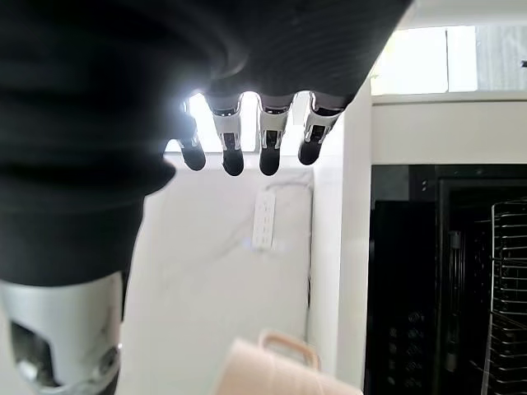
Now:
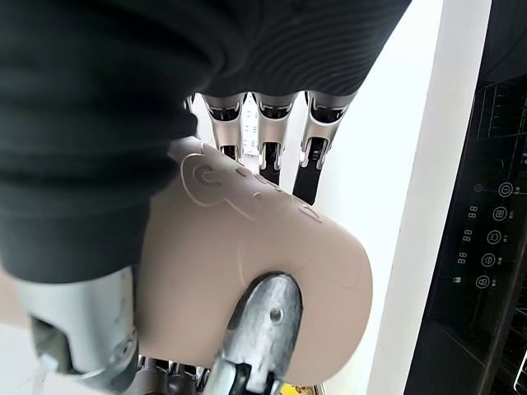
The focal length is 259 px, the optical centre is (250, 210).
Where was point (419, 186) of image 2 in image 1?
[340, 316]
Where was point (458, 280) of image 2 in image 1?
[390, 381]
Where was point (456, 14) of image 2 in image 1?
[344, 216]
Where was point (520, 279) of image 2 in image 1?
[440, 380]
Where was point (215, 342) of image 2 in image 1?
out of view
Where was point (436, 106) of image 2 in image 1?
[341, 267]
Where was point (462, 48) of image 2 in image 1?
[350, 234]
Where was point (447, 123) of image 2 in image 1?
[350, 277]
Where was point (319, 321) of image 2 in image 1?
out of view
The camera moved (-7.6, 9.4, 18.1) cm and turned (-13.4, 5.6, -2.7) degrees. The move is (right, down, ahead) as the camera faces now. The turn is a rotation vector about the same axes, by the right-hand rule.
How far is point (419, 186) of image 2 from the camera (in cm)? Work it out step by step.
Same point in image 1: (340, 316)
Lens distortion: small
Without the rotation = (340, 316) rotated by (13.4, -5.6, 2.7) degrees = (304, 252)
Disparity in x = 304 - 419 = -115 px
Pixels from centre = 304 - 250 = 54 px
Depth = (focal length * move right - pixels from centre * move ahead) / disparity = (259 * (-7.6) - 54 * 18.1) / (-115) = (-1968.4 - 977.4) / (-115) = -2945.8 / (-115) = 25.6 cm
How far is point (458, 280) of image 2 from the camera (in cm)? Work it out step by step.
Same point in image 1: (390, 381)
Lens distortion: small
Without the rotation = (390, 381) rotated by (13.4, -5.6, 2.7) degrees = (340, 304)
Disparity in x = 340 - 458 = -118 px
Pixels from centre = 340 - 250 = 90 px
Depth = (focal length * move right - pixels from centre * move ahead) / disparity = (259 * (-7.6) - 90 * 18.1) / (-118) = (-1968.4 - 1629) / (-118) = -3597.4 / (-118) = 30.5 cm
